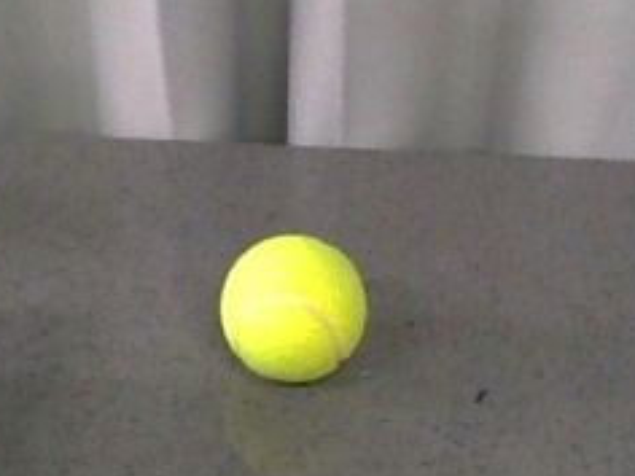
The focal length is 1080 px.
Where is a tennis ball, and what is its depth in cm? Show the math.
Pixel: (291, 291)
Opposite edges: (293, 235), (293, 380)
Apparent size = 380 - 235 = 145 px
Real size: about 6.6 cm
Depth = focal length * real size / apparent size = 1080 * 6.6 / 145 = 49.2 cm
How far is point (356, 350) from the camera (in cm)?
53.2
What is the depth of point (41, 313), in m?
0.55
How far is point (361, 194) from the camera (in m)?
0.66
